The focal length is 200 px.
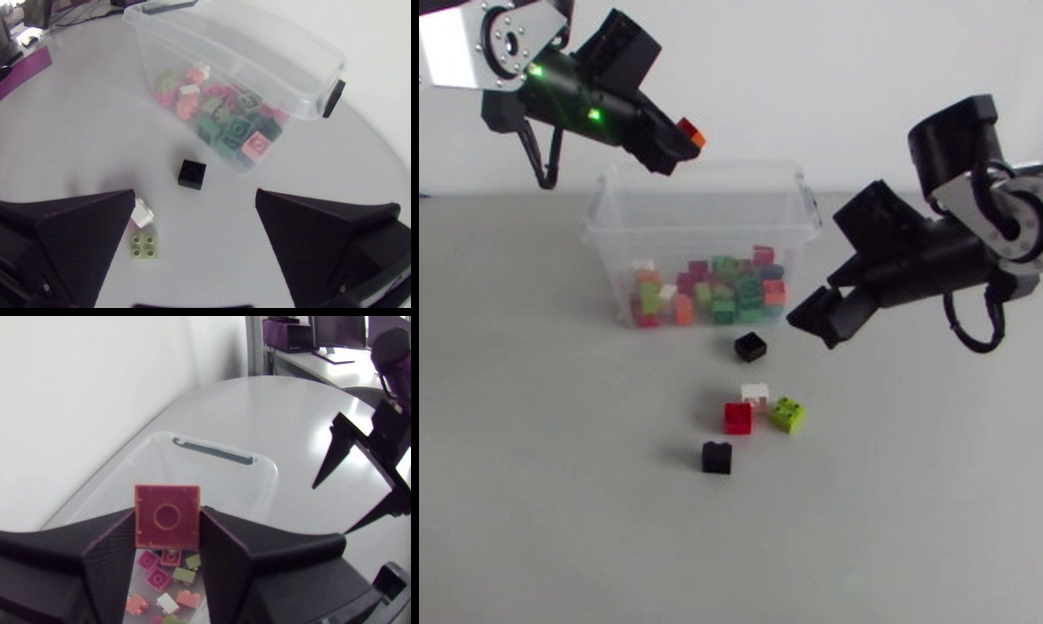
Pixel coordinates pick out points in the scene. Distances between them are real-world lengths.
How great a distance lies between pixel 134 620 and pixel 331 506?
0.43 metres

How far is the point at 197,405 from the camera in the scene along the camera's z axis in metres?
0.69

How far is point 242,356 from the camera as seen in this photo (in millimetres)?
1343

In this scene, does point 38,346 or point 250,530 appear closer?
point 250,530

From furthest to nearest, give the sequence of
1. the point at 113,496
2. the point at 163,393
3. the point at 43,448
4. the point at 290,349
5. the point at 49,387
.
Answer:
the point at 290,349 > the point at 163,393 > the point at 43,448 > the point at 49,387 > the point at 113,496

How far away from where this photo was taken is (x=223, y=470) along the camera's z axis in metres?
0.29

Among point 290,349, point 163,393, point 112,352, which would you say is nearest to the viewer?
point 112,352

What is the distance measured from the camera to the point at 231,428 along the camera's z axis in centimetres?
58.3

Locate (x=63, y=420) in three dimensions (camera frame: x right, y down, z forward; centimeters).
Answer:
(-32.0, -11.2, 37.6)

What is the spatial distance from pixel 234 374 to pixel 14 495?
1.35 metres

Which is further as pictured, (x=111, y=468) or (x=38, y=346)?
(x=111, y=468)

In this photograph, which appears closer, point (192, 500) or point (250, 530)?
point (250, 530)

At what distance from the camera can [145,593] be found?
28.7 cm

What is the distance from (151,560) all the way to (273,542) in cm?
30.9

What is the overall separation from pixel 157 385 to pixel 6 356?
19.43 inches

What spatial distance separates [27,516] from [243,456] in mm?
489

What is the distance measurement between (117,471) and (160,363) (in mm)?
518

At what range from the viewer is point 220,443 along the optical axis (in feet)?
1.78

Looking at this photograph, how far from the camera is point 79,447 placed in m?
0.44

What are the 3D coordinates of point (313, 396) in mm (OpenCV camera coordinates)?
(437, -270, 687)

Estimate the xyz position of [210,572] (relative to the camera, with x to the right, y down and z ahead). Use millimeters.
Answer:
(4, 45, 83)

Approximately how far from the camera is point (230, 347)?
1107mm

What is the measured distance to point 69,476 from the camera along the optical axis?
0.44 meters
